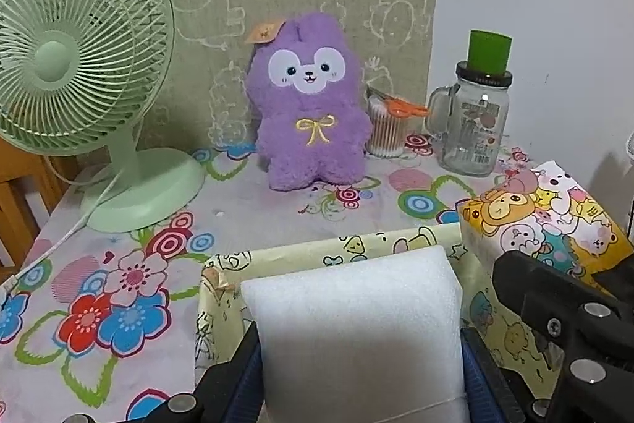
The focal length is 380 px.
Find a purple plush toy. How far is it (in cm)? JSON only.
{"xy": [308, 102], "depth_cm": 40.4}
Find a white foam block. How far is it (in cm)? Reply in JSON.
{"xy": [363, 393], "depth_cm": 9.9}
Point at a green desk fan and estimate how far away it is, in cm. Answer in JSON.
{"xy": [65, 65], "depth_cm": 21.5}
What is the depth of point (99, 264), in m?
0.327
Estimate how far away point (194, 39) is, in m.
0.425
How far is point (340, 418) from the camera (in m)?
0.097
